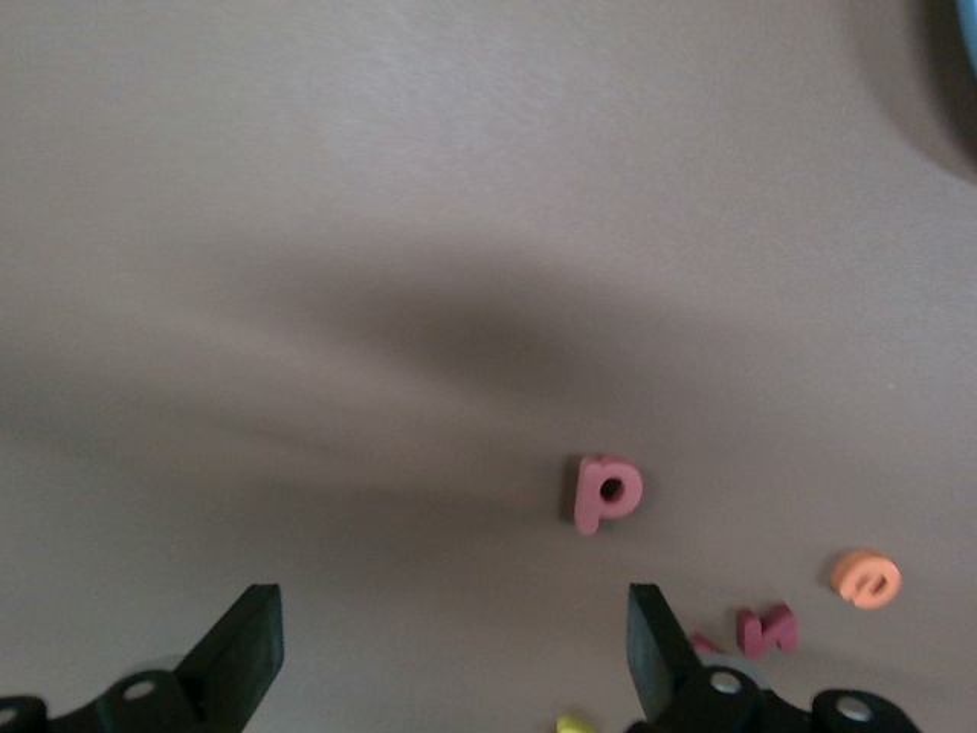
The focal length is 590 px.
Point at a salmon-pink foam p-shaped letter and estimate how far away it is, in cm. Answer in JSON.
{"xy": [608, 481], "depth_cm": 24.7}
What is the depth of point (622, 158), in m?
0.209
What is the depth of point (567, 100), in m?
0.203
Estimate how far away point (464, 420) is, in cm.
23.6
